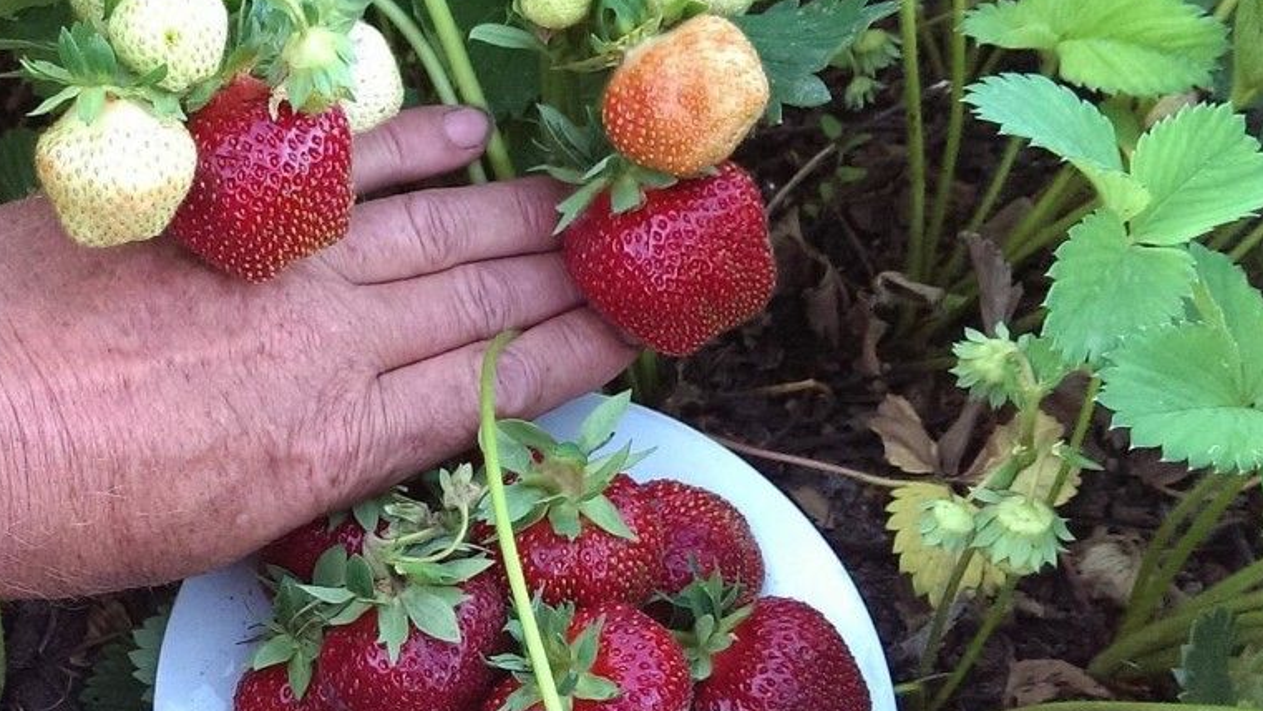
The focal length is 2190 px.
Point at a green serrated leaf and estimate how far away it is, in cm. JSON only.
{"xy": [1107, 20], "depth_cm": 49.5}
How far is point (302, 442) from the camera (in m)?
0.510
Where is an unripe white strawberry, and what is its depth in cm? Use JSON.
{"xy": [115, 173], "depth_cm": 44.0}
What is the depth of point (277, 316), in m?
0.516
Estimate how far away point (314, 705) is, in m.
0.503
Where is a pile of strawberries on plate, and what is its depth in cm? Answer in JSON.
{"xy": [475, 695], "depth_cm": 49.4}
